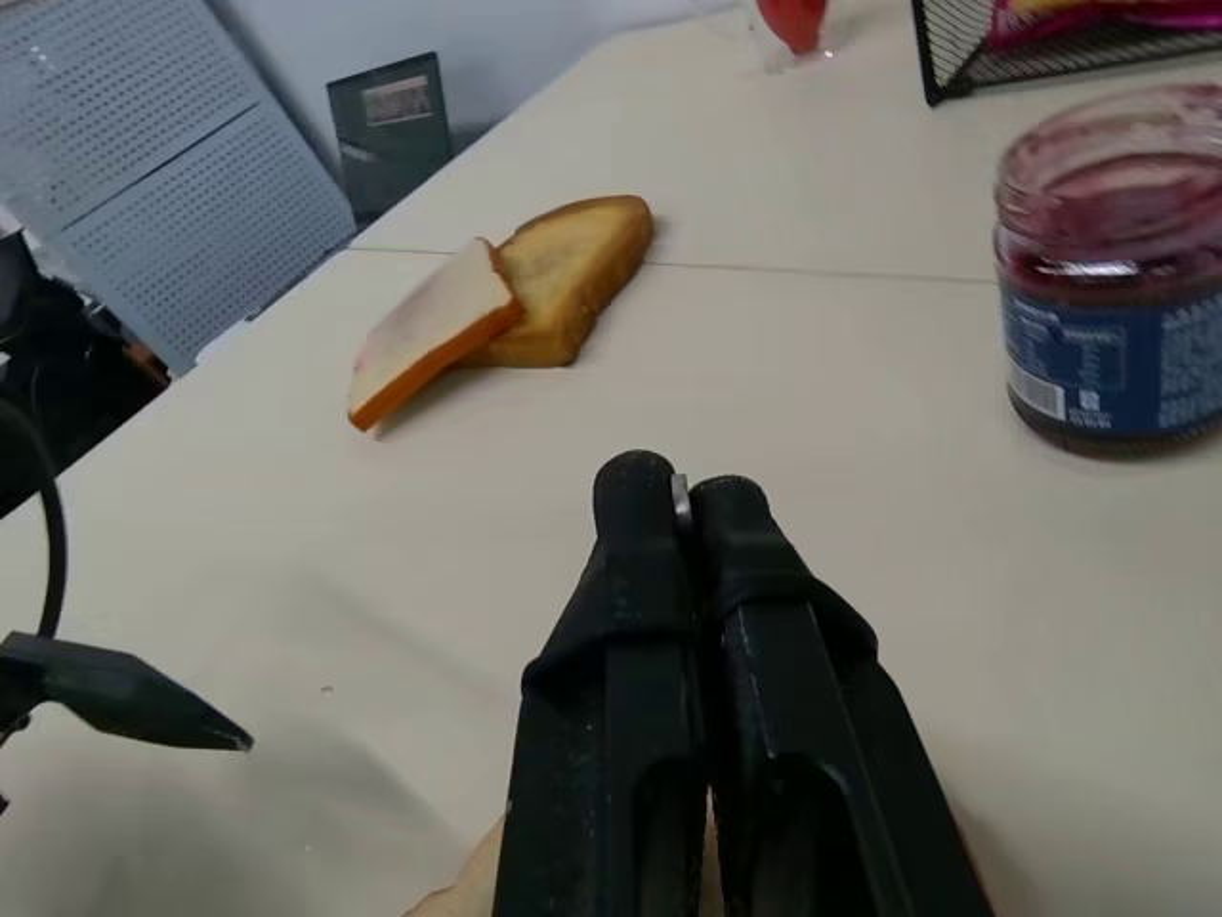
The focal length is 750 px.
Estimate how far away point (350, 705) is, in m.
0.27
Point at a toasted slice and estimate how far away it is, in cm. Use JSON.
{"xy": [464, 304], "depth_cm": 39.7}
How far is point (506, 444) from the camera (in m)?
0.34
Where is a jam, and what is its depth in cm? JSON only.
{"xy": [1110, 191], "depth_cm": 16.7}
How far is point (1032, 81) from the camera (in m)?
0.37
